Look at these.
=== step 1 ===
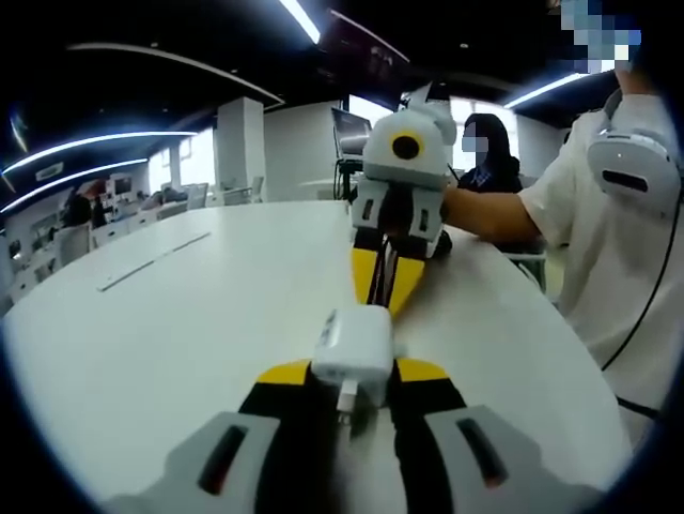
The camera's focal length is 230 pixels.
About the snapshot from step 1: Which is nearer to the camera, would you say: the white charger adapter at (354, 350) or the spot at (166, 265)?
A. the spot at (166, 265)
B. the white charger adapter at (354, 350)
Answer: B.
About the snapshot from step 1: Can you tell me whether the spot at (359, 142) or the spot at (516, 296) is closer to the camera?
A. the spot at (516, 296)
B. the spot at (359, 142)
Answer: A.
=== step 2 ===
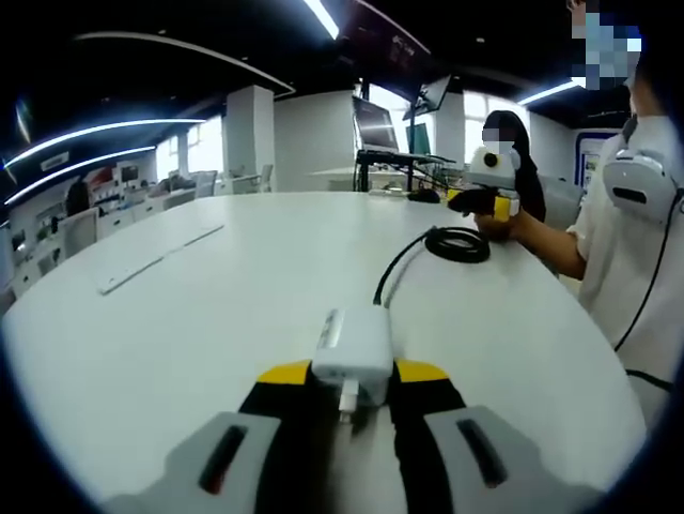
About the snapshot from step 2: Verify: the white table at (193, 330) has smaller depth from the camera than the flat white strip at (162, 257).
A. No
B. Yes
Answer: B.
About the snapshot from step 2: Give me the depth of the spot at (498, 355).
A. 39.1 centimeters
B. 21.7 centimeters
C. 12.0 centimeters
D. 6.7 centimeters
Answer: C.
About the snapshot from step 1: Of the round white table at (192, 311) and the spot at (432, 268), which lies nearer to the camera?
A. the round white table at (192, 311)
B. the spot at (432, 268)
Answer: A.
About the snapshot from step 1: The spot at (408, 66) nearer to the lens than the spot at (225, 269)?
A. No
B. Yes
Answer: A.
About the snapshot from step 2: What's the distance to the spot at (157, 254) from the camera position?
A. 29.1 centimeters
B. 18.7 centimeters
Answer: A.
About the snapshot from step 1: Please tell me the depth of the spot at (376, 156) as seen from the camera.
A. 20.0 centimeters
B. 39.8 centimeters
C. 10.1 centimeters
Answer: A.
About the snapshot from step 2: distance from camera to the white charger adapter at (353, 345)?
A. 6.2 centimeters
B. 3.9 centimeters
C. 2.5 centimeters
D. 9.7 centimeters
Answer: D.
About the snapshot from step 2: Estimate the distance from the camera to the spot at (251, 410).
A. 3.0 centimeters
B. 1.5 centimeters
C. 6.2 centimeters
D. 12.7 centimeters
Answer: C.
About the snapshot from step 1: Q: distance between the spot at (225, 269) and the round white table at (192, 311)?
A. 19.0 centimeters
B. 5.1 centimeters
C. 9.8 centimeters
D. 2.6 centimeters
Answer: C.
